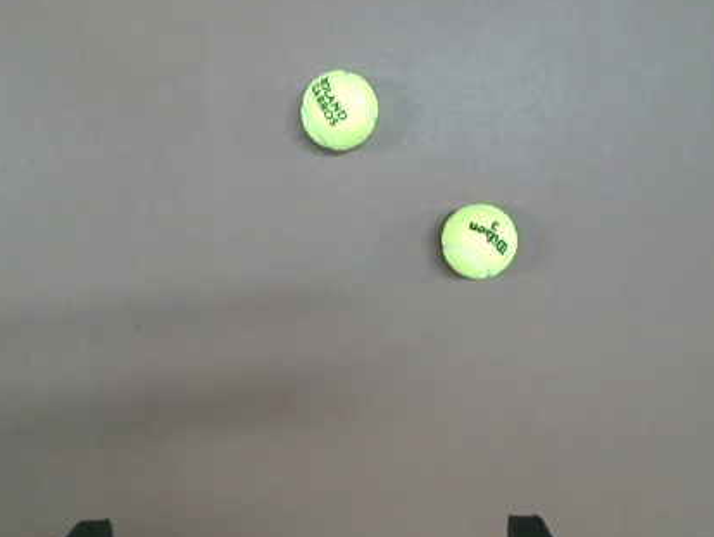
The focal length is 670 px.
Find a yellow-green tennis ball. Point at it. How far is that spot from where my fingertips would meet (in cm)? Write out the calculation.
Where the fingertips would meet: pixel (311, 529), depth: about 16.4 cm
Yellow-green tennis ball: pixel (338, 102), depth: about 56.7 cm
Forward = object depth - fingertip depth = 56.7 - 16.4 = 40.3 cm
Right of the fingertips: about -0.4 cm
Down from the fingertips: about -21.5 cm
Distance = sqrt(forward^2 + right^2 + down^2) = sqrt(40.3^2 + (-0.4)^2 + (-21.5)^2) = 45.7 cm
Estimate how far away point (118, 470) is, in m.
0.680
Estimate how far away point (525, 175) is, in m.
0.634
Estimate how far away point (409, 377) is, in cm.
66.5
